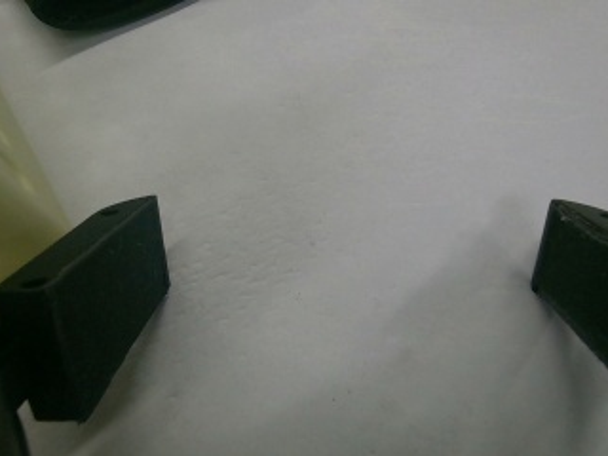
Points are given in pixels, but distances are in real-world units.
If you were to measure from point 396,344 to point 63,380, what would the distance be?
0.208 ft

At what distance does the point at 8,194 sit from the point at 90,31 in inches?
3.30

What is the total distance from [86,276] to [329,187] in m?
0.062

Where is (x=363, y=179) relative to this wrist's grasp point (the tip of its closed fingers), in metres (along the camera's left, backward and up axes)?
(-0.006, -0.003, 0.008)

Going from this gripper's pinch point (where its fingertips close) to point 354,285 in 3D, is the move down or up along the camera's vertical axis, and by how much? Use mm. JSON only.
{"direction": "down", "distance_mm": 18}

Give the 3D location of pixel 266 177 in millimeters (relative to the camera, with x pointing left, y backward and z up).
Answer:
(10, -111, 13)

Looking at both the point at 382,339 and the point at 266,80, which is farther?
the point at 266,80

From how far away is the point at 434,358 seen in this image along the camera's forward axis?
90 millimetres

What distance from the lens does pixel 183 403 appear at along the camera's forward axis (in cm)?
8.9

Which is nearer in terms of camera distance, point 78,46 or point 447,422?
point 447,422

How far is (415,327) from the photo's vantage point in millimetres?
93

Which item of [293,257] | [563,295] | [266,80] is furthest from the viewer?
[266,80]

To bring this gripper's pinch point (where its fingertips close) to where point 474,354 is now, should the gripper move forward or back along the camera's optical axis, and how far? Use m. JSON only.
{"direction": "back", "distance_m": 0.018}

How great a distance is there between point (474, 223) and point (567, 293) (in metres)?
0.031

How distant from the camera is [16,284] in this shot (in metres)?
0.060

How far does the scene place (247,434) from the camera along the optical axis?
0.085m

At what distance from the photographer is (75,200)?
111 millimetres

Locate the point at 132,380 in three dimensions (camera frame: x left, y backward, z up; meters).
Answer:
(0.037, -0.091, -0.033)

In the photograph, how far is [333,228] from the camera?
0.342ft

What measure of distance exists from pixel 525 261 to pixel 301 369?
0.060 m

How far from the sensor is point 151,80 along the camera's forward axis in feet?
0.417

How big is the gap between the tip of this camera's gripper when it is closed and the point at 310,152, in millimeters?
19

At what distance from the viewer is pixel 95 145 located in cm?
11.8

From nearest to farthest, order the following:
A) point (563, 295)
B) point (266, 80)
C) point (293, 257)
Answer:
point (563, 295) → point (293, 257) → point (266, 80)

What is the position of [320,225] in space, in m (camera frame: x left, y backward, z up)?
(-0.004, -0.105, 0.001)

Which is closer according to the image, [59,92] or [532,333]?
[532,333]

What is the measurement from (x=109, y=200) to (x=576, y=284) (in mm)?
109
